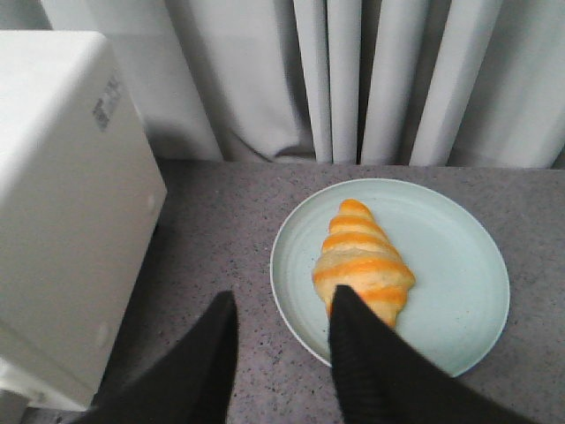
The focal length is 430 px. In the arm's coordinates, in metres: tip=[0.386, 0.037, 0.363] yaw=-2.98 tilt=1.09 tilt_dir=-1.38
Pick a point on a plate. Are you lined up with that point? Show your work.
Plate: pixel (450, 326)
Going straight down, the gripper lands: below the picture
Error right in the picture ≈ 0.123 m
Error up in the picture ≈ 0.108 m
Picture right, in the arm's axes = (cos(yaw), sin(yaw)) = (cos(-2.98), sin(-2.98)) = (-0.987, -0.161)
Picture up, in the arm's axes = (-sin(yaw), cos(yaw)) = (0.161, -0.987)
Move = error right × picture right + error up × picture up = 0.123 × (-0.987, -0.161) + 0.108 × (0.161, -0.987) = (-0.104, -0.126) m
New position = tip + move = (0.386, 0.037) + (-0.104, -0.126) = (0.282, -0.089) m
Length of the move = √((-0.104)² + (-0.126)²) = 0.163 m
Lined up (within 0.02 m)? 0.163 ≥ 0.02, so no
